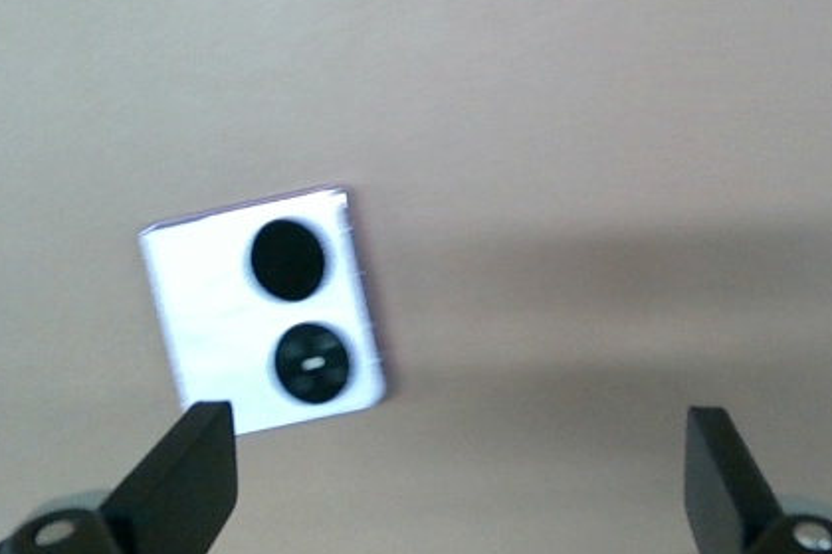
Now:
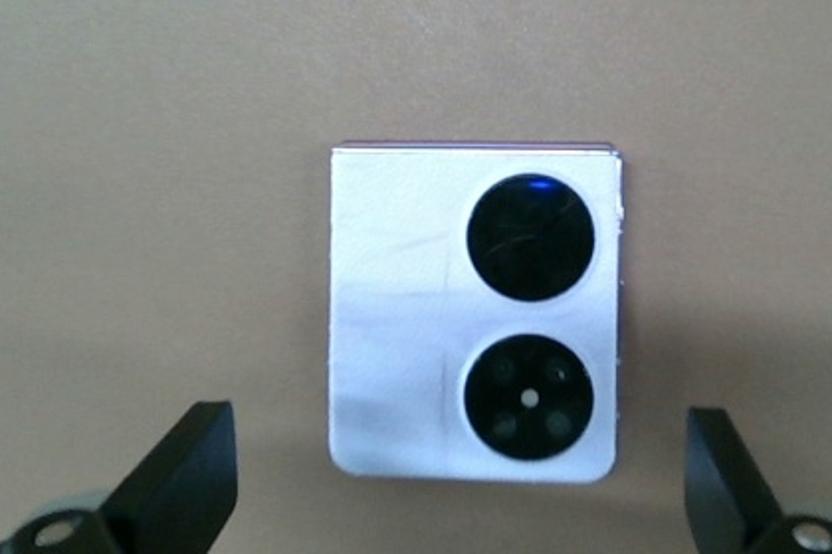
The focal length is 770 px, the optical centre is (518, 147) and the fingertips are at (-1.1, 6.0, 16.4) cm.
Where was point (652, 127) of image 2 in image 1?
[362, 163]
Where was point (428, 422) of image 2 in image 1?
[256, 394]
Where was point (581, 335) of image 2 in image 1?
[336, 315]
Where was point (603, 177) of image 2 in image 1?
[328, 207]
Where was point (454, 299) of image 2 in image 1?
[250, 311]
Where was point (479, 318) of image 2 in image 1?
[268, 320]
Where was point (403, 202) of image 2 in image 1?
[200, 255]
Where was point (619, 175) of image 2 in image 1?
[342, 201]
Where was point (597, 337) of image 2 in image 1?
[347, 313]
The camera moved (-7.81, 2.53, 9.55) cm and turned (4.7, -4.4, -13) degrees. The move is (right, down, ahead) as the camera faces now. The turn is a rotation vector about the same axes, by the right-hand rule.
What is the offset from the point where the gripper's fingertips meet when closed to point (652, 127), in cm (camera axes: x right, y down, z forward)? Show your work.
In image 1: (362, 163)
Lens distortion: small
With the camera's turn undone = (362, 163) rotated by (-4.7, 4.4, 13) degrees = (415, 197)
Parallax in x = 415 - 652 = -237 px
Pixels from centre = 415 - 518 = -103 px
Depth = (focal length · move right - pixels from centre · move ahead) / parallax = (770 · (-7.81) - (-103) · 9.55) / (-237) = (-6013.7 - (-983.65)) / (-237) = -5030.05 / (-237) = 21.2 cm
Right of the camera = (x - centre x) · depth / focal length = (652 - 518) · 21.2 / 770 = 3.7 cm
Down from the camera = (y - centre y) · depth / focal length = (127 - 147) · 21.2 / 770 = -0.6 cm
Offset = (right, down, depth) - fingertips = (3.7, -0.6, 21.2) - (-1.1, 6.0, 16.4) = (4.8, -6.6, 4.8) cm
Between the fingers? no
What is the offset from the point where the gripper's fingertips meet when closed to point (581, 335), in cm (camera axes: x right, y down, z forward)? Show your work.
In image 1: (336, 315)
Lens distortion: small
With the camera's turn undone = (336, 315) rotated by (-4.7, 4.4, 13) degrees = (354, 339)
Parallax in x = 354 - 581 = -227 px
Pixels from centre = 354 - 518 = -164 px
Depth = (focal length · move right - pixels from centre · move ahead) / parallax = (770 · (-7.81) - (-164) · 9.55) / (-227) = (-6013.7 - (-1566.2)) / (-227) = -4447.5 / (-227) = 19.6 cm
Right of the camera = (x - centre x) · depth / focal length = (581 - 518) · 19.6 / 770 = 1.6 cm
Down from the camera = (y - centre y) · depth / focal length = (335 - 147) · 19.6 / 770 = 4.8 cm
Offset = (right, down, depth) - fingertips = (1.6, 4.8, 19.6) - (-1.1, 6.0, 16.4) = (2.7, -1.2, 3.2) cm
Between the fingers? no
